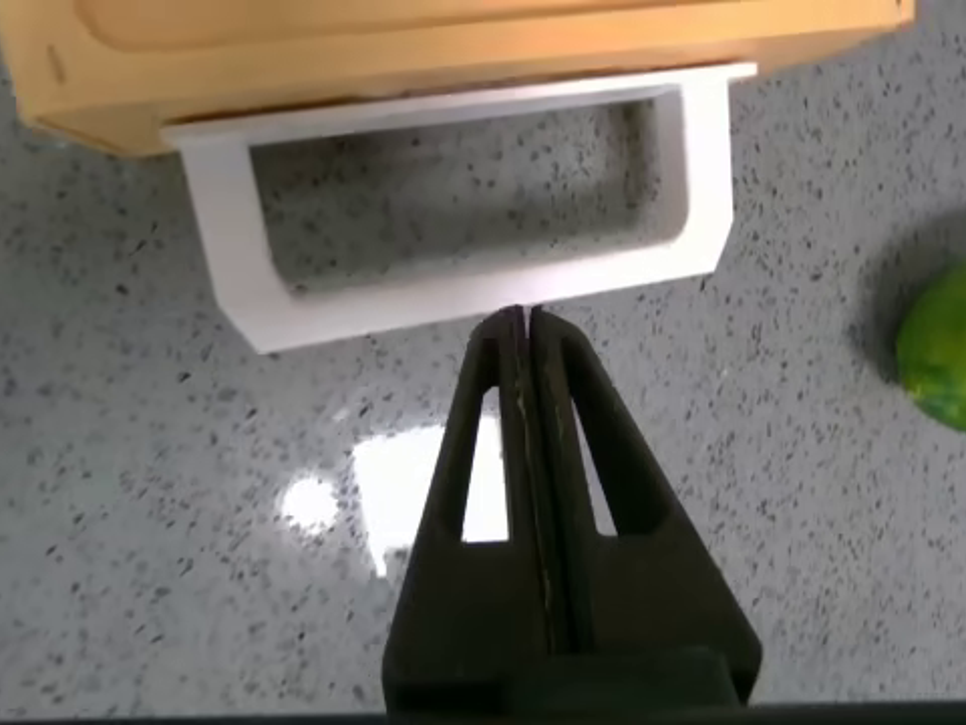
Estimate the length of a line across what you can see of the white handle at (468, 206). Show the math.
Real size ≈ 14.3 cm
Edges: (204, 241), (729, 173)
Apparent size = sqrt((729 - 204)^2 + (241 - 173)^2) = 529 px
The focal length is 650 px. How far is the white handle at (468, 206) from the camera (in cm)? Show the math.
Distance = focal length * real size / apparent size = 650 * 14.3 / 529 = 17.6 cm
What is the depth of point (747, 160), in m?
0.233
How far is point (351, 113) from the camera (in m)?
0.143
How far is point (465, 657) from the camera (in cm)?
6.8
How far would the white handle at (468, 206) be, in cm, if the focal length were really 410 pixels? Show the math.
Distance = focal length * real size / apparent size = 410 * 14.3 / 529 = 11.1 cm
